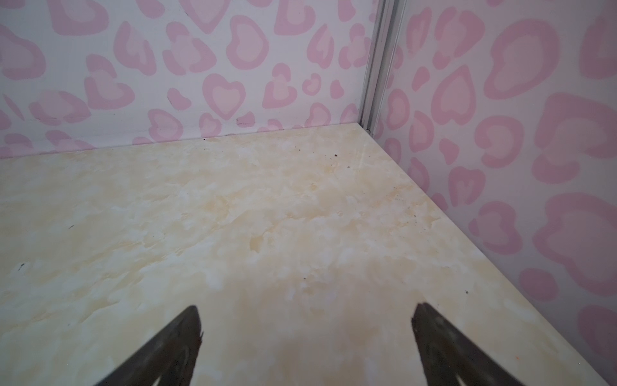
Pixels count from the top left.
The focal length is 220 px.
* **nearer the camera, pixel [352, 91] or pixel [192, 349]:** Pixel [192, 349]
* **pixel [63, 43] range from camera:** 30.3 centimetres
* **pixel [55, 188] farther than pixel [264, 307] by:** 9.7 centimetres
